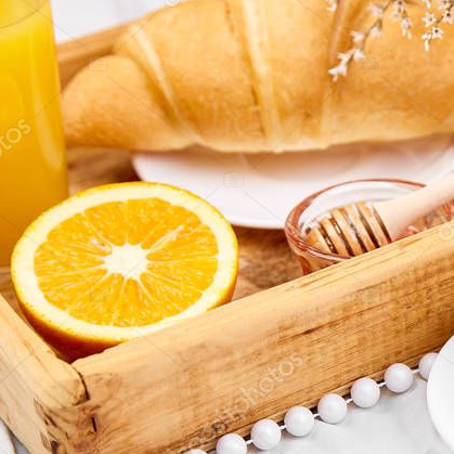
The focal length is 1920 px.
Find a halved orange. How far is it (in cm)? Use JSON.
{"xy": [121, 264], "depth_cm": 68.8}
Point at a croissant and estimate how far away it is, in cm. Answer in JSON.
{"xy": [277, 73], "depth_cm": 77.3}
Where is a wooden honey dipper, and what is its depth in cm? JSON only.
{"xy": [425, 200], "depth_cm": 71.7}
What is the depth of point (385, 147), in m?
0.818
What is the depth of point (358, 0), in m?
0.799
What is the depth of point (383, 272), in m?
0.670
